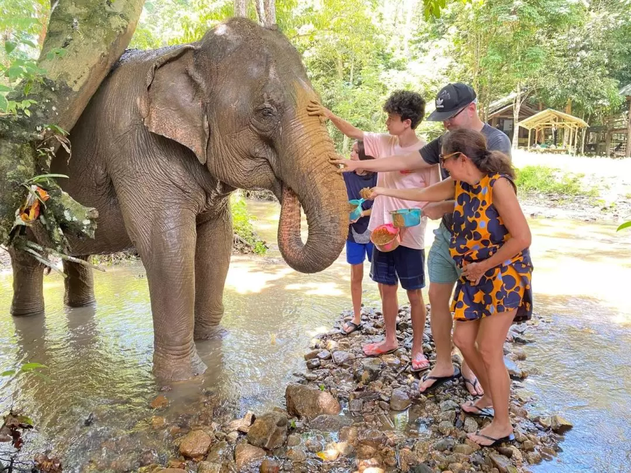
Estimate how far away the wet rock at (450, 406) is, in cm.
341.2
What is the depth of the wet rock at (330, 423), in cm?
320.3
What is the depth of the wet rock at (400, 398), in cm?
346.0
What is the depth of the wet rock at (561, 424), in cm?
310.2
